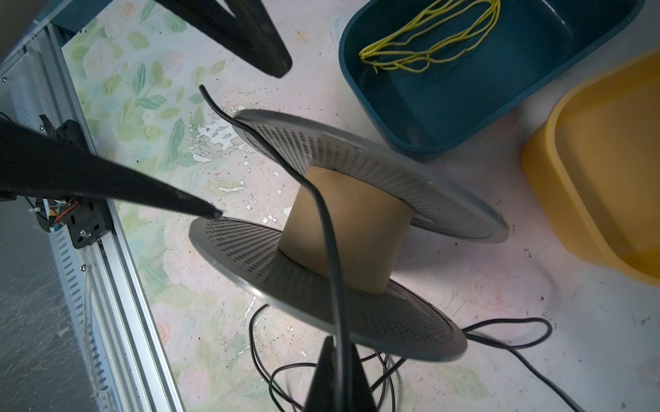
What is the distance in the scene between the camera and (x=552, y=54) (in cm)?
25.2

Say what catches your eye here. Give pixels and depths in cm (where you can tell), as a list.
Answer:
- orange-yellow bin (589, 178): 23.7 cm
- thin black cable (326, 228)
- dark blue bin (446, 117): 27.0 cm

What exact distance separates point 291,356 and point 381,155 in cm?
28.0

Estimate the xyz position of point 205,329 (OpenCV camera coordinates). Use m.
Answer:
(-0.176, 0.144, 0.313)

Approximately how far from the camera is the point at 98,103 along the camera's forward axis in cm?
39.1

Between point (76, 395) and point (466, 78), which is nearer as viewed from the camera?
point (466, 78)

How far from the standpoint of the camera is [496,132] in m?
0.261

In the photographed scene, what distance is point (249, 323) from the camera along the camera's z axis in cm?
30.2

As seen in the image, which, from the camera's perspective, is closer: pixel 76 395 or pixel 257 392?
pixel 257 392

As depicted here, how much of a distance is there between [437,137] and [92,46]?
590 mm

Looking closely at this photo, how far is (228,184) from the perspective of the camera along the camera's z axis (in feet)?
1.069

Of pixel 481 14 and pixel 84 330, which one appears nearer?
pixel 481 14

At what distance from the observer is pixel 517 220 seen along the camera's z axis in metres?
0.250

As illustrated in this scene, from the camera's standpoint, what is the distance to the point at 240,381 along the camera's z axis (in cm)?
29.7

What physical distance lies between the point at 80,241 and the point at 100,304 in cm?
9.8

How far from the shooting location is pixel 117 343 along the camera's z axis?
0.335 m

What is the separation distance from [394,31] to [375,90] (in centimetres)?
6.2

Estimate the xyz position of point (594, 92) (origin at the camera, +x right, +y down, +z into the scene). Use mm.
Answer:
(231, -104, 207)
